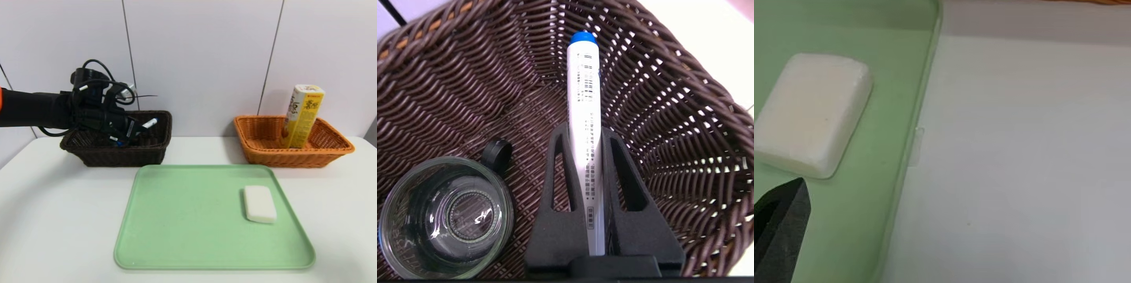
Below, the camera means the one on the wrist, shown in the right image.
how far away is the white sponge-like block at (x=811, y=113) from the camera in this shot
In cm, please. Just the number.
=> 34.1
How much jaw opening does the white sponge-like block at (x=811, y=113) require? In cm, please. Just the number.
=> 6.2
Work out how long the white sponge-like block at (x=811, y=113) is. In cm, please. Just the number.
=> 8.8
